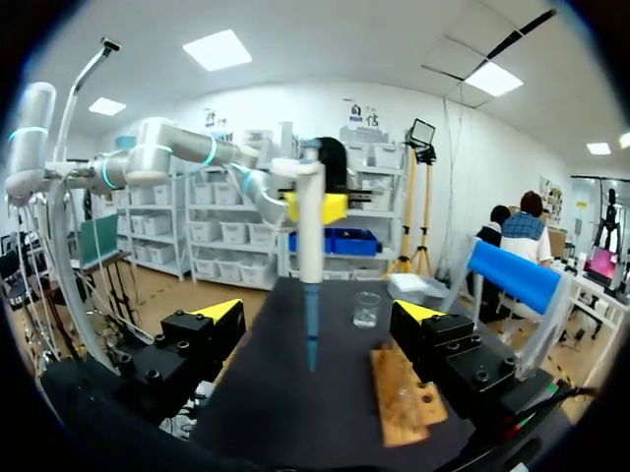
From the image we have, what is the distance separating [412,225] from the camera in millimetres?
2373

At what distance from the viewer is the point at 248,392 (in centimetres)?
27.6

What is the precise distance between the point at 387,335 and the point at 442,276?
2.54 meters

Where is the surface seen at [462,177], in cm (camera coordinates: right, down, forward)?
(193.7, -72.3, 227.4)

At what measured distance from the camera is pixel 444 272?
96.98 inches

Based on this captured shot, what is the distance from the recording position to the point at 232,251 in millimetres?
2346

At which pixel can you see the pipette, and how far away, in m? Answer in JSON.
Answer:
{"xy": [311, 236], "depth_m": 0.200}

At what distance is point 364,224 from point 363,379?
7.327ft

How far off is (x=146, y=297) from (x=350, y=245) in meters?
2.35

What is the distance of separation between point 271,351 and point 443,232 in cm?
266.1

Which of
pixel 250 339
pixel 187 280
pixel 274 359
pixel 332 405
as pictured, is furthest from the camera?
pixel 187 280

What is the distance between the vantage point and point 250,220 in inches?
97.25

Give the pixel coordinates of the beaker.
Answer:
(366, 309)

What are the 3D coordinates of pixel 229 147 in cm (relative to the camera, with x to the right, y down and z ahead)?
(-32.4, -30.4, 66.1)

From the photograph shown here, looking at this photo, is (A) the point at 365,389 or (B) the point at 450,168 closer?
(A) the point at 365,389

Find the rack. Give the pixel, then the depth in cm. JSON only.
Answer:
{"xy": [402, 395], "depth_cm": 25.6}

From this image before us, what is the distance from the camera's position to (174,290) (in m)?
1.93

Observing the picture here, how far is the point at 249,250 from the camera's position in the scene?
82.68 inches

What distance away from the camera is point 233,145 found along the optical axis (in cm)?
69.1

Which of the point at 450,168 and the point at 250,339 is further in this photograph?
the point at 450,168
